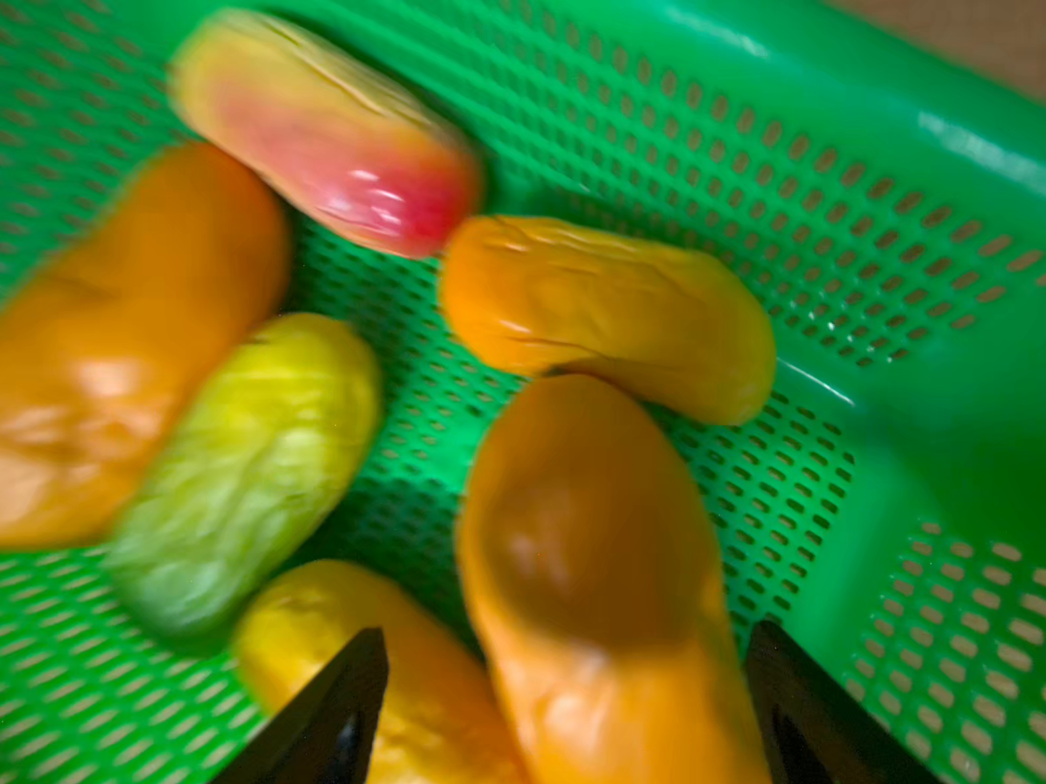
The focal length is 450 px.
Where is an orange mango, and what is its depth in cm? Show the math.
Location: (584, 538)
Edges: (475, 629), (721, 573)
Span in pixels = sqrt((721 - 475)**2 + (629 - 573)**2) = 252 px
Physical span ~ 6.8 cm
Depth = focal length * physical span / span in pixels = 450 * 6.8 / 252 = 12.1 cm
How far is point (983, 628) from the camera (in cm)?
12.9
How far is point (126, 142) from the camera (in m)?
0.167
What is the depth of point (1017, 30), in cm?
18.9
